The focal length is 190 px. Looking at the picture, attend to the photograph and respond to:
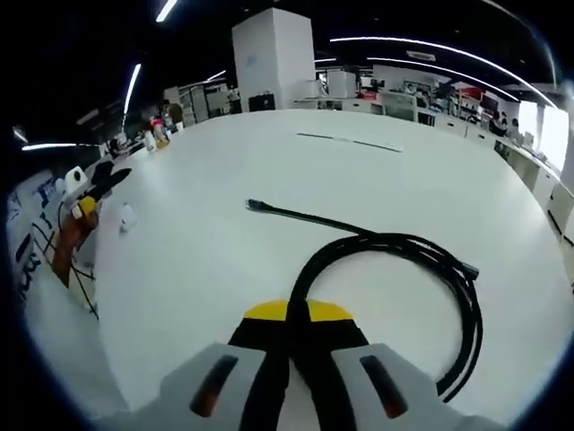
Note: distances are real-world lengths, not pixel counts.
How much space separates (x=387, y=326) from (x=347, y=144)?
39.6 cm

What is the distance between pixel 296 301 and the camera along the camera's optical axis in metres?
0.122

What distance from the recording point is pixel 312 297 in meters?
0.132

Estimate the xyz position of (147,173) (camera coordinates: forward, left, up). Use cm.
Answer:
(48.0, 51.0, 15.3)

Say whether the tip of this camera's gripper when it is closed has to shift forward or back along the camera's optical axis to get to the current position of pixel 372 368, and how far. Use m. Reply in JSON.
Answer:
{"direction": "back", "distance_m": 0.080}

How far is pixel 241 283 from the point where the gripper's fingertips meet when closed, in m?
0.061

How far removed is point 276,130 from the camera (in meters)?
0.591

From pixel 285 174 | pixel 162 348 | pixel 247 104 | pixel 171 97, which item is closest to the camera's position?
pixel 162 348

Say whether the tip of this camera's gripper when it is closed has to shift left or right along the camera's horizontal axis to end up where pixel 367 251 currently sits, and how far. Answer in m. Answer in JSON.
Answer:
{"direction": "right", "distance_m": 0.053}

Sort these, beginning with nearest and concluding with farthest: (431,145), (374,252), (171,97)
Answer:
(374,252), (431,145), (171,97)

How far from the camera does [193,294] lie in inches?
5.47

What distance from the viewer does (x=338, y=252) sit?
16.2cm

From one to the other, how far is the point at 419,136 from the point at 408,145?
0.150 metres

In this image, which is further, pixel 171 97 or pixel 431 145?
pixel 171 97

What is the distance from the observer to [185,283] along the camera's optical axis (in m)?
0.148

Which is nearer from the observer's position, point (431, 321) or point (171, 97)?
point (431, 321)

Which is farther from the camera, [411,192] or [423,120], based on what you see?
[423,120]

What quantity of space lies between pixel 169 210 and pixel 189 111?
7669mm

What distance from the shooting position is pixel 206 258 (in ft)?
0.565

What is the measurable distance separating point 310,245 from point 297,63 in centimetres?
349.0

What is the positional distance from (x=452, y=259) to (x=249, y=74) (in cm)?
364.1

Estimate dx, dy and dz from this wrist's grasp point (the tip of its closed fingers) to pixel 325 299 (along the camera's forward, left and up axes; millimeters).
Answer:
(2, -9, -4)

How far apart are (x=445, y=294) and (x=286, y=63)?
3.368 m

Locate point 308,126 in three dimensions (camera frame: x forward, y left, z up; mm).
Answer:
(601, -40, 321)

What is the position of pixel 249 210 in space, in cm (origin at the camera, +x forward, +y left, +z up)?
(23.0, 5.9, 1.0)

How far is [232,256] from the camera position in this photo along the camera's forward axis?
172 millimetres

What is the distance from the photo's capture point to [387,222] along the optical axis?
0.615ft
